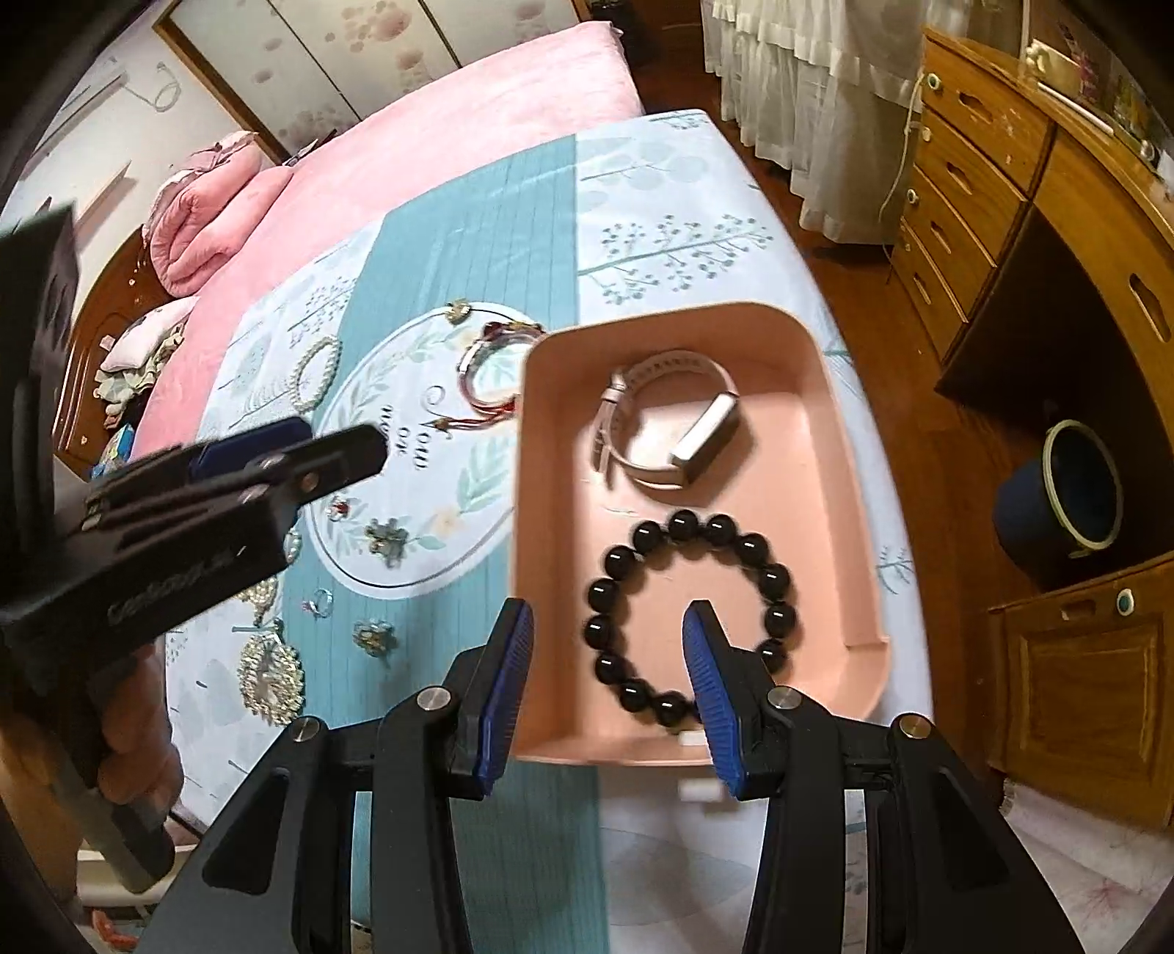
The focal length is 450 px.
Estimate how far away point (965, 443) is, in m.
0.75
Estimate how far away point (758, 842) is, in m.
0.14
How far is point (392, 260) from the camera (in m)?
0.34
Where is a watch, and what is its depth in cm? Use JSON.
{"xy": [711, 432], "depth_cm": 18.1}
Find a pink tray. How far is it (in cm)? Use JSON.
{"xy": [784, 478], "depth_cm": 19.0}
